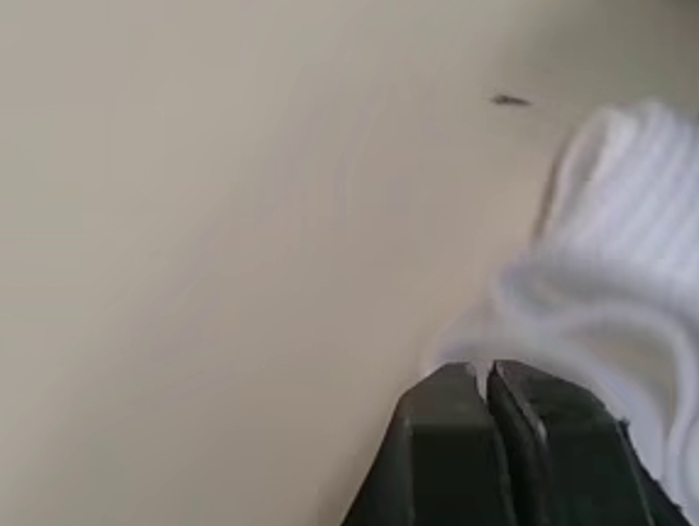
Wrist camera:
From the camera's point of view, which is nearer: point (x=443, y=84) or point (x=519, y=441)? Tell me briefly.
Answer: It looks like point (x=519, y=441) is nearer.
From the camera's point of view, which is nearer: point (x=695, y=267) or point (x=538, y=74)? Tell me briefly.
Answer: It looks like point (x=695, y=267) is nearer.
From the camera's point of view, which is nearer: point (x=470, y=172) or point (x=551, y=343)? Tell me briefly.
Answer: It looks like point (x=551, y=343) is nearer.
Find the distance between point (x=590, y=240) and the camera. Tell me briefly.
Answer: 15.4cm from the camera.
